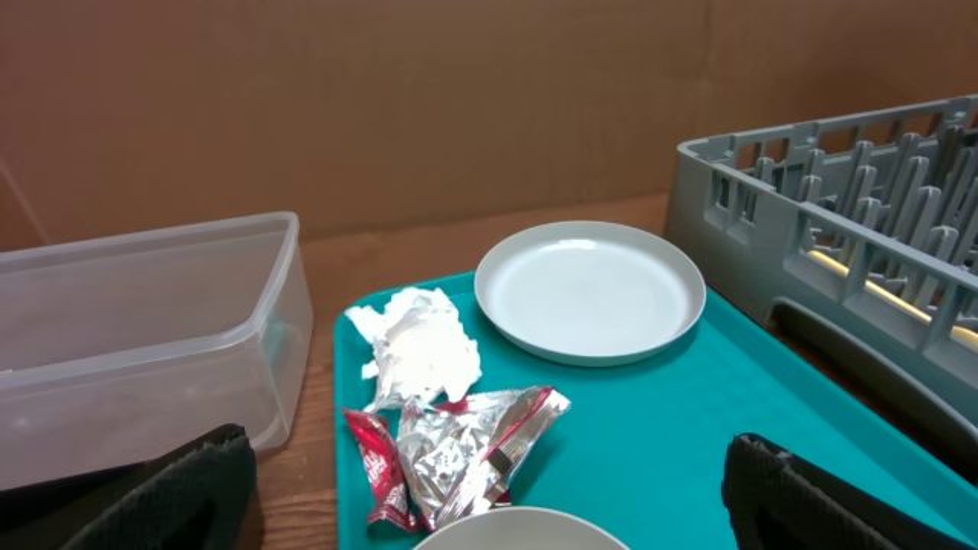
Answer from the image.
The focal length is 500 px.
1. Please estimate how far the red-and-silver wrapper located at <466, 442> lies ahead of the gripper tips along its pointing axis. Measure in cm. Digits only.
13.5
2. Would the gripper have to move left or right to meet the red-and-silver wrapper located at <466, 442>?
left
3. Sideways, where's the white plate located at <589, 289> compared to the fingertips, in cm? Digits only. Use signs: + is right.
8.7
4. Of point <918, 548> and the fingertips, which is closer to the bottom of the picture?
point <918, 548>
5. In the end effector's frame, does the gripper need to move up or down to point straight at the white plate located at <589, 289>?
down
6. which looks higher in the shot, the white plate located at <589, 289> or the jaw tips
the white plate located at <589, 289>
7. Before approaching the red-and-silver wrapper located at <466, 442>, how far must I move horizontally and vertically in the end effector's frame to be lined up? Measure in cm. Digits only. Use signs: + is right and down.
(-1.3, 13.0)
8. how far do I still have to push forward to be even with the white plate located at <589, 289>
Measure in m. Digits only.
0.327
